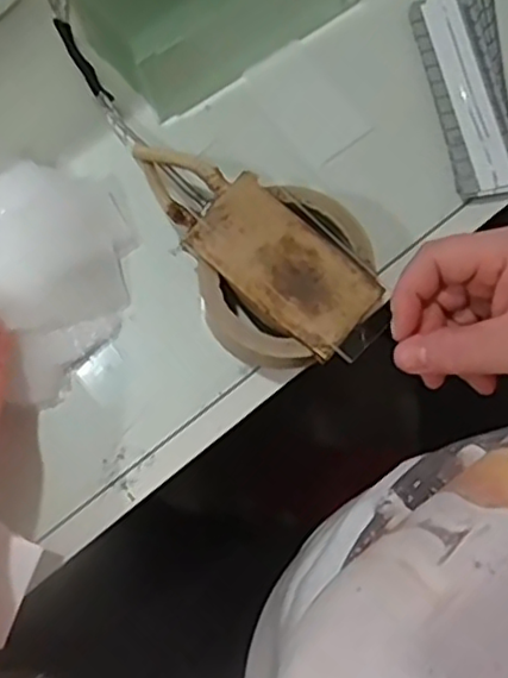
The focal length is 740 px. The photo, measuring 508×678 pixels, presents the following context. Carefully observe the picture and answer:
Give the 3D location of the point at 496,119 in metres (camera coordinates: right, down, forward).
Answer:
(0.146, -0.132, 0.454)

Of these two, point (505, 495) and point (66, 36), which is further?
point (66, 36)

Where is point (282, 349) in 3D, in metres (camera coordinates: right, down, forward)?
(0.015, 0.005, 0.391)

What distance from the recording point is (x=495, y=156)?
1.479 ft

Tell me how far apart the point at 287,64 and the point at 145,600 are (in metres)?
0.495

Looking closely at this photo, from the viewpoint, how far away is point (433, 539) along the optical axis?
1.020 ft

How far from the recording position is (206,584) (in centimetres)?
71.4

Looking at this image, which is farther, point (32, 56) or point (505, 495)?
point (32, 56)

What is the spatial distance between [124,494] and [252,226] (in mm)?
163

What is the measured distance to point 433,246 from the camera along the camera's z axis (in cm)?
34.2

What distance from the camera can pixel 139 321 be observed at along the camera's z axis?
1.408 feet

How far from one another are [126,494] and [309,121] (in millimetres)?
247

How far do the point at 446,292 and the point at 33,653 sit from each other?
0.509 metres

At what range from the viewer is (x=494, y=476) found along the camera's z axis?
0.326 meters

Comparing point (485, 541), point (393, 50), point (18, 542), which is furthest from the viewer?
point (393, 50)

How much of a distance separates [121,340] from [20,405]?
0.067 meters

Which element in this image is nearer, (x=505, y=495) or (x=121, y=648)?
(x=505, y=495)

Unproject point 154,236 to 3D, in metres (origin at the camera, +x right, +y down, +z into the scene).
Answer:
(-0.059, -0.060, 0.437)

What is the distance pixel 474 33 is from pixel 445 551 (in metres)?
0.327

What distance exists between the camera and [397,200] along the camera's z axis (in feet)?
1.492

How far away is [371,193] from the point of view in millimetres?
454

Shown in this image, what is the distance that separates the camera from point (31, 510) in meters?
0.403

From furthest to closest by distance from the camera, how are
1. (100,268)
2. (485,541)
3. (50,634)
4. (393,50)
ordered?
1. (50,634)
2. (393,50)
3. (100,268)
4. (485,541)
